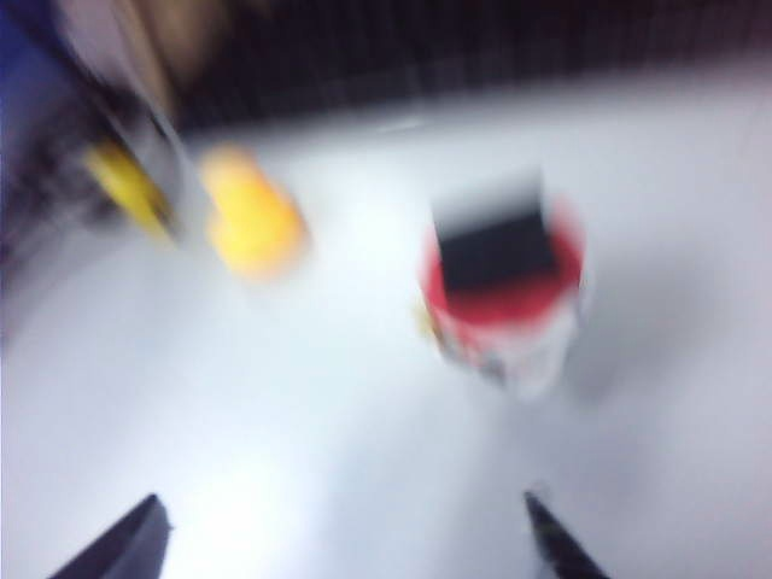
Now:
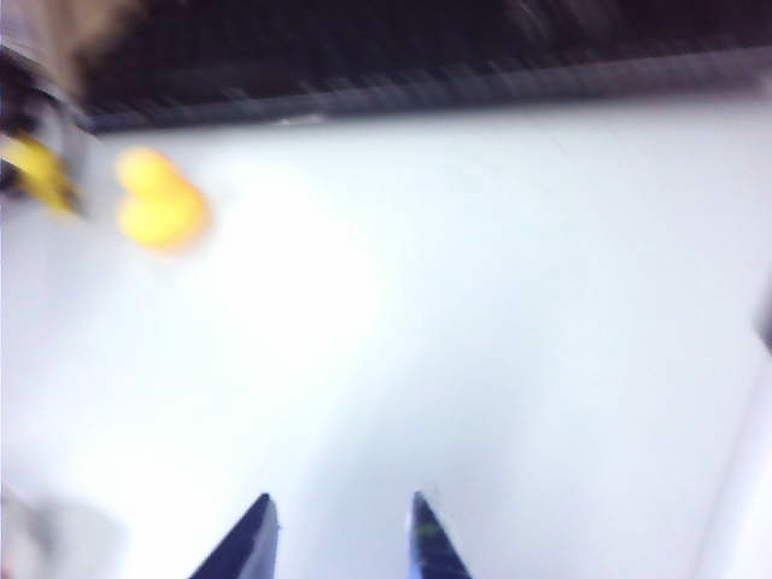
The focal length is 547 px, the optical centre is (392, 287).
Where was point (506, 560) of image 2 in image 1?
out of view
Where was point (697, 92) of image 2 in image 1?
out of view
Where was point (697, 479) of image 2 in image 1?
out of view
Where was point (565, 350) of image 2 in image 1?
out of view
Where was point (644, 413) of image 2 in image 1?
out of view
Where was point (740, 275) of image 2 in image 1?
out of view
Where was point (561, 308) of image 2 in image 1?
out of view
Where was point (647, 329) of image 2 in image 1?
out of view
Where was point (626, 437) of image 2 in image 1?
out of view
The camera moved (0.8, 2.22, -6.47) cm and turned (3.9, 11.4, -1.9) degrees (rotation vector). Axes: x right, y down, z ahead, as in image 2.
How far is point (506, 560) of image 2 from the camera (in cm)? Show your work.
In image 1: out of view, so can't triangulate
Depth ≈ 19.1 cm
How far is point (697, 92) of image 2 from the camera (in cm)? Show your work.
In image 1: out of view, so can't triangulate
Depth ≈ 28.8 cm
